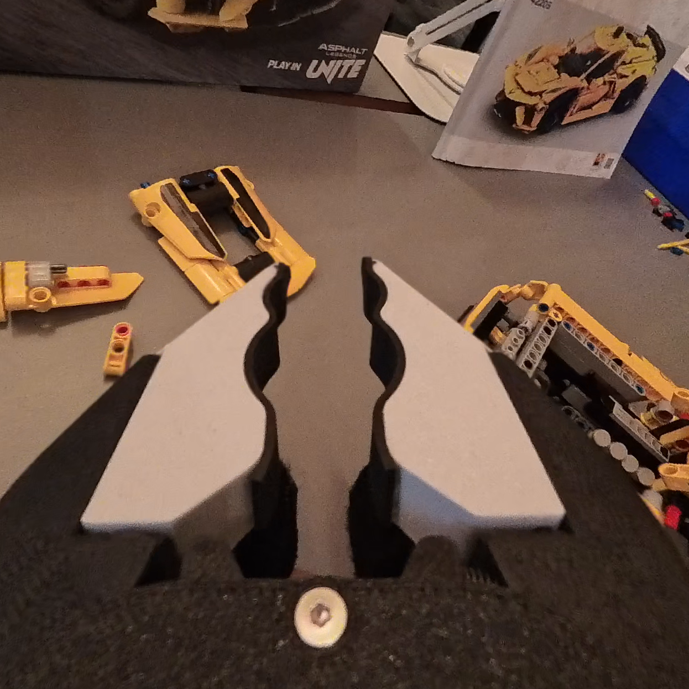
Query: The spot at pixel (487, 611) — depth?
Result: Around 2.1in.
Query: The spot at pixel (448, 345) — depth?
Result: Around 3.9in.
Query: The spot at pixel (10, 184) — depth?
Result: Around 8.4in.
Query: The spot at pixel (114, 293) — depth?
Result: Around 8.0in.
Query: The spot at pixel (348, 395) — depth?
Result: Around 9.0in.
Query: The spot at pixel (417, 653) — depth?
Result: Around 2.0in.
